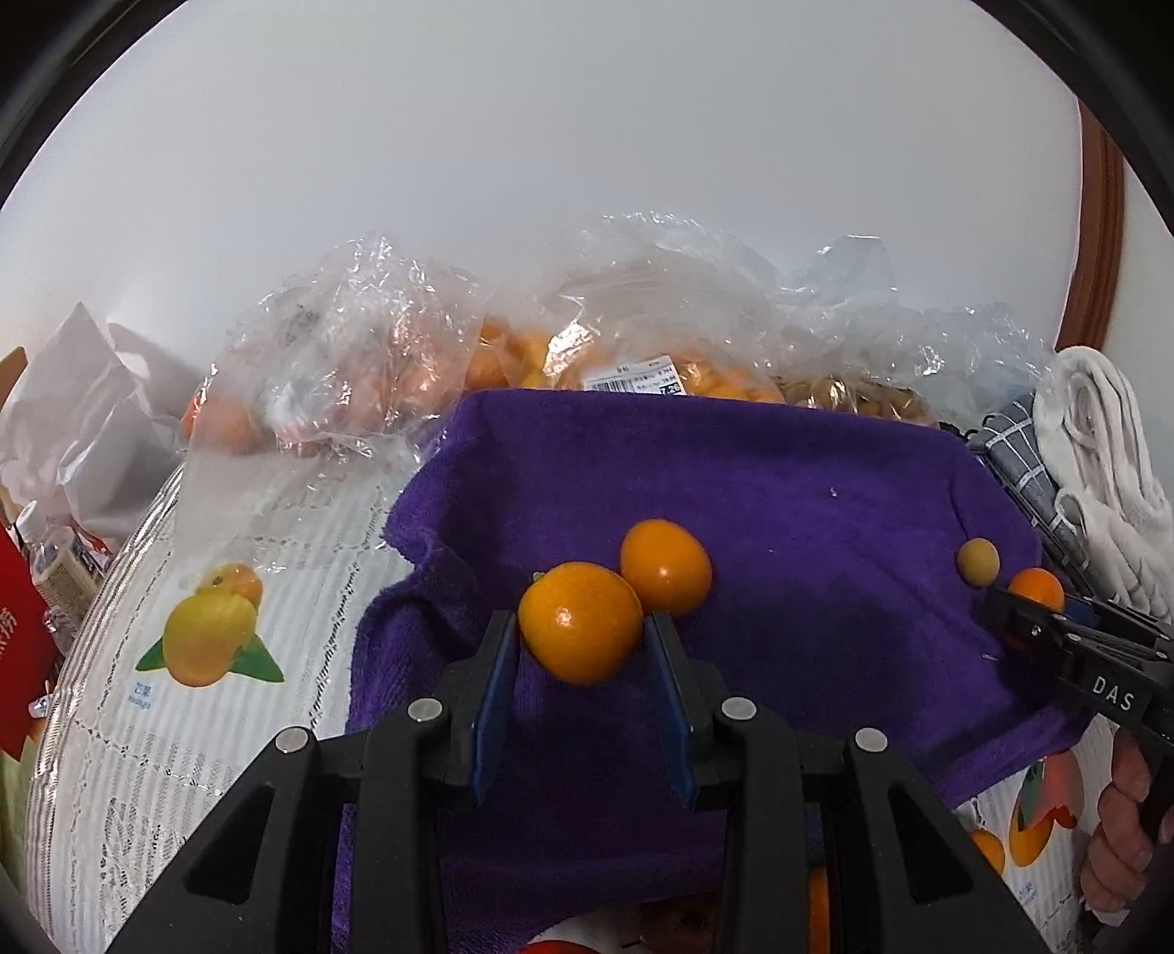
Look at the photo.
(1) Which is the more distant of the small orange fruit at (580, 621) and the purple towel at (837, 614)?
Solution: Looking at the small orange fruit at (580, 621) and the purple towel at (837, 614), the one further back is the purple towel.
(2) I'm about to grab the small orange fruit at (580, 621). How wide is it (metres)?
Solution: Side to side, the width of the small orange fruit at (580, 621) is about 0.03 metres.
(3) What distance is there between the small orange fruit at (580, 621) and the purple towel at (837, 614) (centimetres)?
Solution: Measured point to point, the small orange fruit at (580, 621) and the purple towel at (837, 614) are 12 centimetres apart.
